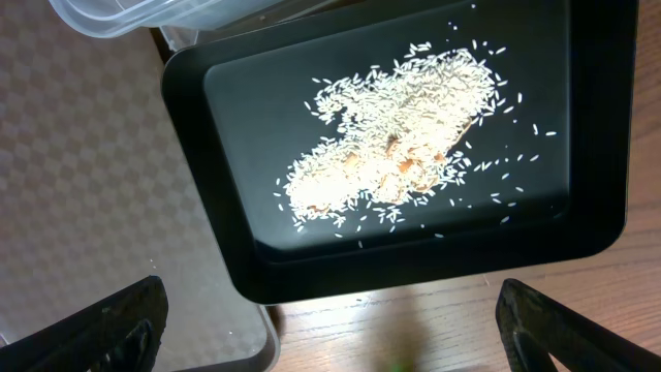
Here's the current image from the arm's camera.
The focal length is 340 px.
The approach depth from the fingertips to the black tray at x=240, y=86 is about 17 centimeters.
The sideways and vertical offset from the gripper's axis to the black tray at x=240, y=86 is 6 centimeters left and 4 centimeters up.
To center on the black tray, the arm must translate left.
